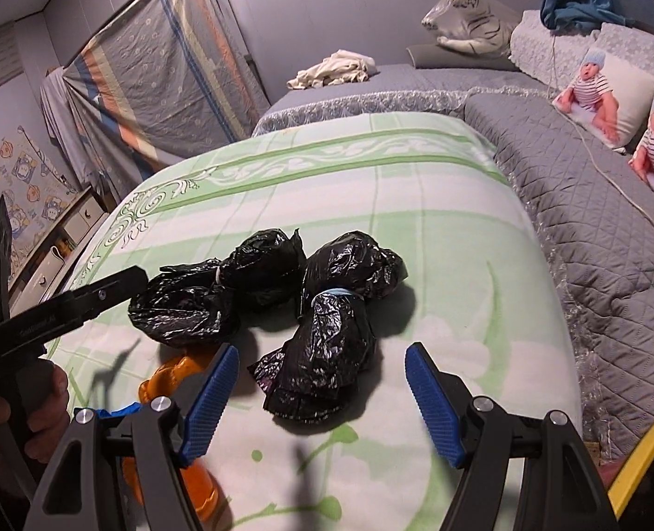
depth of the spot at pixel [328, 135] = 41.5 cm
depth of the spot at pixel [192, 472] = 11.7 cm
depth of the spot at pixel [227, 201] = 36.2 cm
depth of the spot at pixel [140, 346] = 22.7 cm
